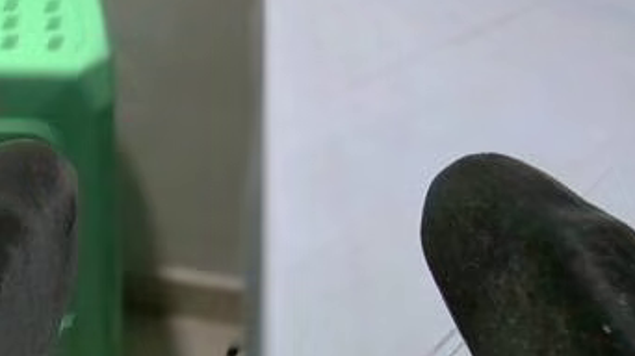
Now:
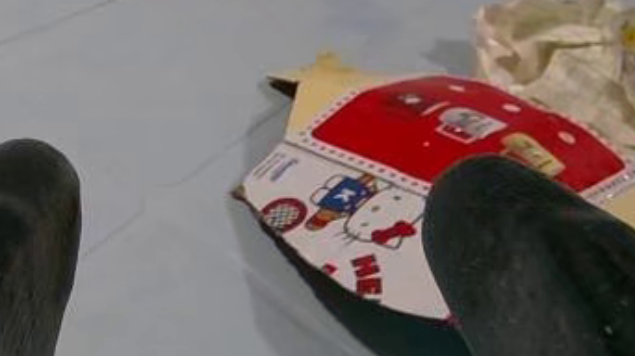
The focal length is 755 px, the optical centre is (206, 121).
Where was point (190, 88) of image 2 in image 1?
[599, 87]
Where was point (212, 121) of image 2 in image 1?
[629, 110]
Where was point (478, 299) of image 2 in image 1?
on the gripper
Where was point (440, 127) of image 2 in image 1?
out of view
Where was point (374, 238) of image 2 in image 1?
out of view
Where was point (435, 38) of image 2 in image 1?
out of view
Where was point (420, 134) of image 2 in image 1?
out of view
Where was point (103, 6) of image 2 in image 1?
[504, 26]
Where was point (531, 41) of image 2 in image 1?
out of view
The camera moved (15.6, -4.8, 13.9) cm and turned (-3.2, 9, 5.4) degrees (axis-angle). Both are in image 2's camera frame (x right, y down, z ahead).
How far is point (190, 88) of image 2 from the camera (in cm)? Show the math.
Same point in image 1: (599, 87)
Lens distortion: small
Without the rotation = (599, 87) rotated by (3.2, -9, -5.4) degrees = (454, 19)
Disparity in x = 454 - 190 = 264 px
Pixels from centre = 454 - 206 = 248 px
Depth = (focal length * move right - pixels from centre * move ahead) / disparity = (755 * 15.6 - 248 * 13.9) / 264 = (11778 - 3447.2) / 264 = 8330.8 / 264 = 31.6 cm
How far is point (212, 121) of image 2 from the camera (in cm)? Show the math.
Same point in image 1: (629, 110)
Lens distortion: small
Without the rotation = (629, 110) rotated by (3.2, -9, -5.4) degrees = (481, 38)
Disparity in x = 481 - 212 = 269 px
Pixels from centre = 481 - 206 = 275 px
Depth = (focal length * move right - pixels from centre * move ahead) / disparity = (755 * 15.6 - 275 * 13.9) / 269 = (11778 - 3822.5) / 269 = 7955.5 / 269 = 29.6 cm
